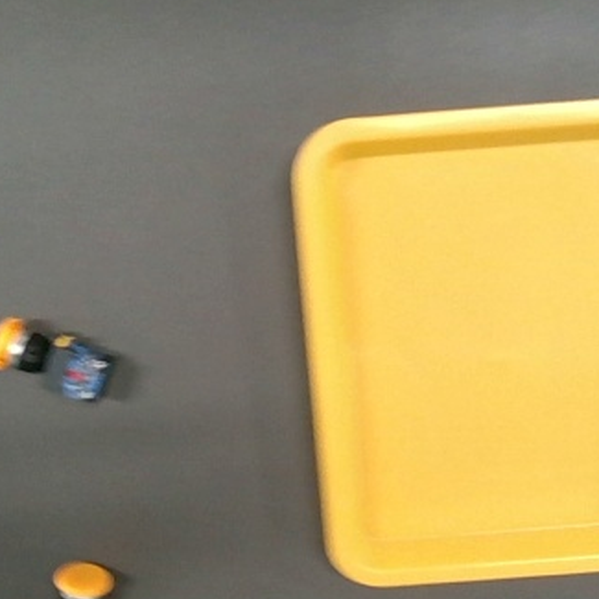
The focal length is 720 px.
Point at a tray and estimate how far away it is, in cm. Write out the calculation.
Pixel: (505, 258)
Endpoints: (498, 107), (533, 574)
Apparent size = sqrt((533 - 498)^2 + (574 - 107)^2) = 468 px
Actual size ≈ 33.4 cm
Distance = focal length * actual size / apparent size = 720 * 33.4 / 468 = 51.4 cm
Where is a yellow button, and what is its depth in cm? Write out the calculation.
Pixel: (80, 581)
Endpoints: (54, 583), (113, 583)
Apparent size = 113 - 54 = 59 px
Actual size ≈ 4.4 cm
Distance = focal length * actual size / apparent size = 720 * 4.4 / 59 = 53.7 cm
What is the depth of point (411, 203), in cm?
49.1
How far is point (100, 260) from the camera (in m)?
0.509
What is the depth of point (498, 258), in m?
0.500
